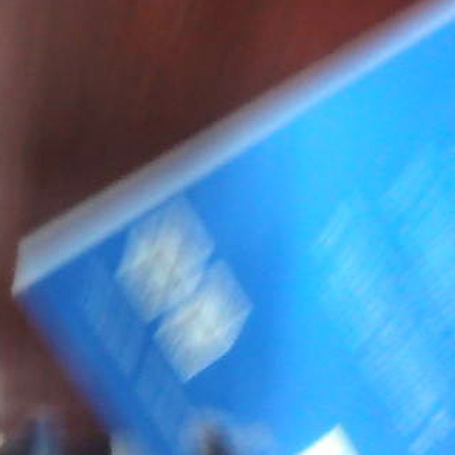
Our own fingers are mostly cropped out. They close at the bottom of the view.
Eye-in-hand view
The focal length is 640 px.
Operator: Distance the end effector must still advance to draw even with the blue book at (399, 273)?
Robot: Approximately 12.0 centimetres.
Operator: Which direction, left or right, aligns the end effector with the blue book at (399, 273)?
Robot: Right.
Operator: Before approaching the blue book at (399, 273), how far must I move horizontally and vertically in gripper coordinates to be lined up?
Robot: Right: 8.4 centimetres; down: 5.6 centimetres.
